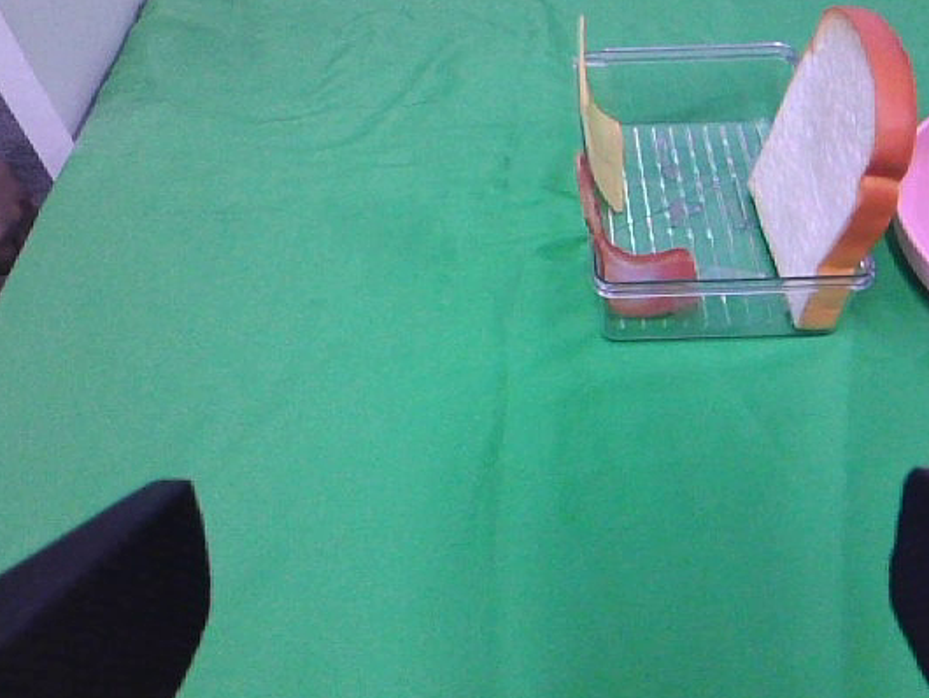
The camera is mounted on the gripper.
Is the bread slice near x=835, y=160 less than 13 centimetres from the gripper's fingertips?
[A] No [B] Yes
A
